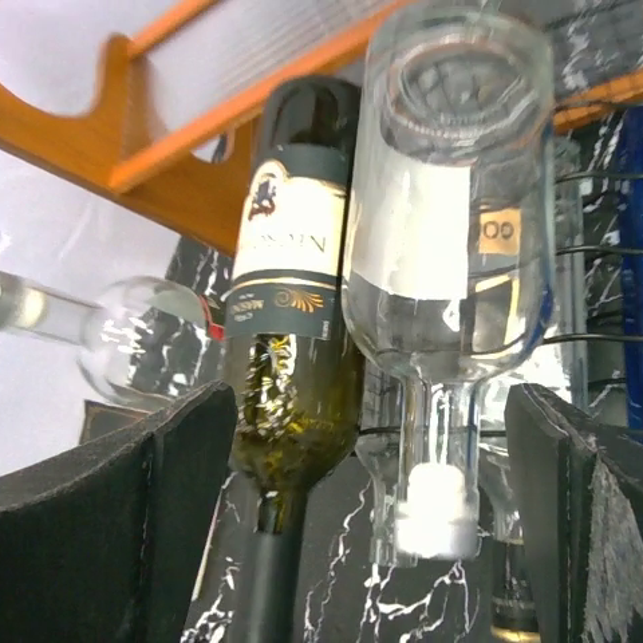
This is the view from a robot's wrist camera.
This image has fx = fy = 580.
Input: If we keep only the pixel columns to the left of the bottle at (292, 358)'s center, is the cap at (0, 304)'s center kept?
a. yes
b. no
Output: a
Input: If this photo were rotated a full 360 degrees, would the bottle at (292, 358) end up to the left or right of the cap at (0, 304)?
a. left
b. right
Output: b
